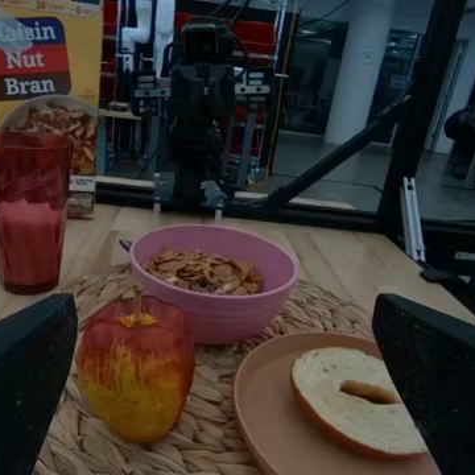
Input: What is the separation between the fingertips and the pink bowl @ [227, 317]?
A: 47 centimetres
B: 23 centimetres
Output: B
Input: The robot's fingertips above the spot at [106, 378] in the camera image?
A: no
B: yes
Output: B
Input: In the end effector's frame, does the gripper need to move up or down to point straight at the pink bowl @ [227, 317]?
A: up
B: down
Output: B
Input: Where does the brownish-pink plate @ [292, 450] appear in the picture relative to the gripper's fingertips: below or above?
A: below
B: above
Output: A
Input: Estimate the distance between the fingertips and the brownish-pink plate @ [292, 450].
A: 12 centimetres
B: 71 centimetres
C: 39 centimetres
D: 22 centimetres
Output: D
